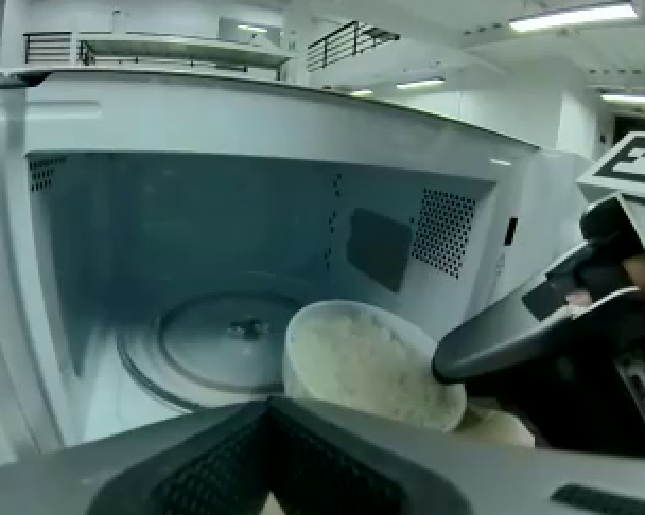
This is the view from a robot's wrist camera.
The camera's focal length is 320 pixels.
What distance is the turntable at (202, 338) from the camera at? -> 28.9 centimeters
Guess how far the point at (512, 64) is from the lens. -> 430.9 centimeters
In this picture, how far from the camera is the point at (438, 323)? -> 28.3 centimeters
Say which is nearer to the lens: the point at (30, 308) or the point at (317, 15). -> The point at (30, 308)
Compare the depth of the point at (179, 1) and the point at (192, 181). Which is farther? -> The point at (179, 1)
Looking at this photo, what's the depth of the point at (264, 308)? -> 35.9 centimeters
